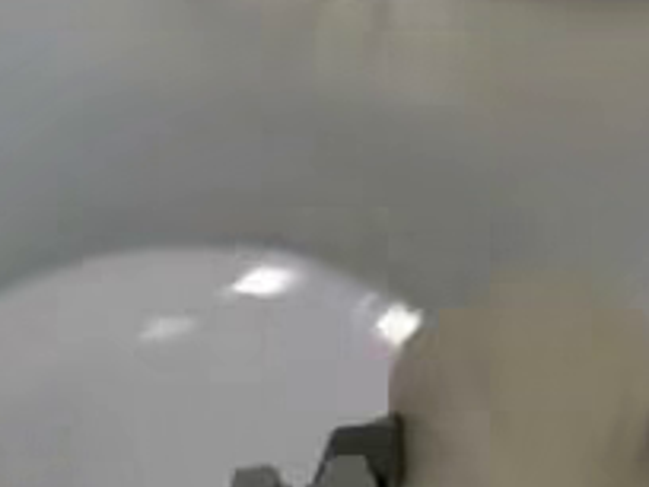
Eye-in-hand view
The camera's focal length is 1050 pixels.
The range from the camera to the spot at pixel (138,459) is 0.442 m.
The range from the camera to the spot at pixel (112,475) is 0.441 m.
The range from the camera to the spot at pixel (87,39) is 0.441 m.
The range from the camera to the spot at pixel (536,71) is 0.272 m.
